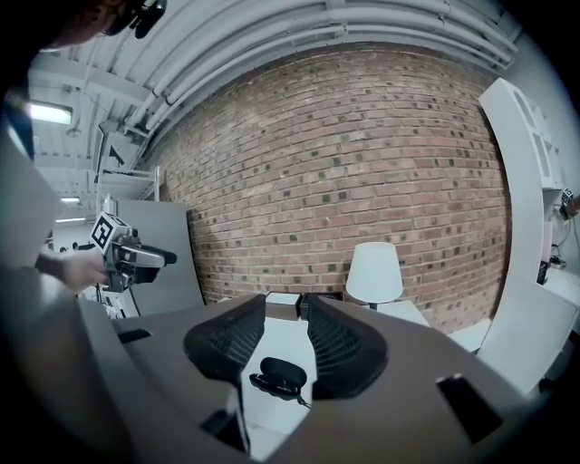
[request] I'm trying to tell which is farther from the camera, the point at (208,224) or the point at (332,229).
[reply] the point at (208,224)
[request] Let me know the depth of the point at (287,222).
[reply] 29.0in
[request] Range to the point at (305,234)?
[reply] 28.0in
[request] Identify whichever of the point at (333,290) and the point at (381,227) lies farther from the camera.
[reply] the point at (333,290)
